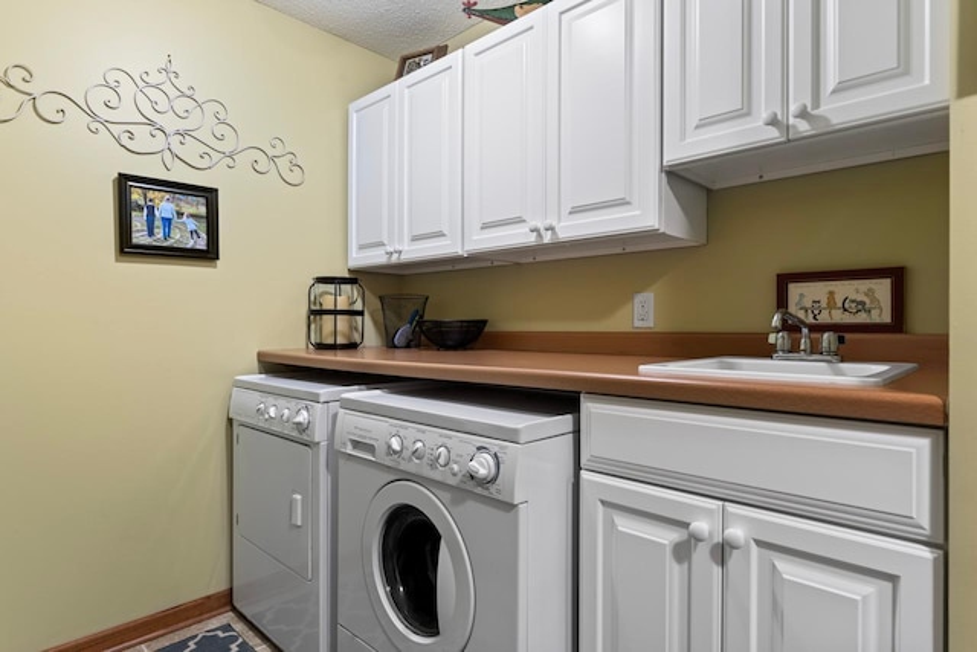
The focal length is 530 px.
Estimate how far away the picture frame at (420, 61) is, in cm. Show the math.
Opposite edges: (396, 70), (447, 45)
Real size ~ 25.1 cm
Apparent size = sqrt((447 - 396)**2 + (70 - 45)**2) = 57 px
Depth = focal length * real size / apparent size = 530 * 25.1 / 57 = 233.4 cm
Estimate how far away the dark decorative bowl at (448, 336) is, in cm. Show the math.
Opposite edges: (417, 325), (487, 324)
Real size ~ 28.4 cm
Apparent size = sqrt((487 - 417)**2 + (325 - 324)**2) = 70 px
Depth = focal length * real size / apparent size = 530 * 28.4 / 70 = 215.0 cm
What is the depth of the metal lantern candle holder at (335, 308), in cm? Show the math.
Opposite edges: (335, 276), (335, 348)
Real size ~ 32.5 cm
Apparent size = 348 - 276 = 72 px
Depth = focal length * real size / apparent size = 530 * 32.5 / 72 = 239.2 cm
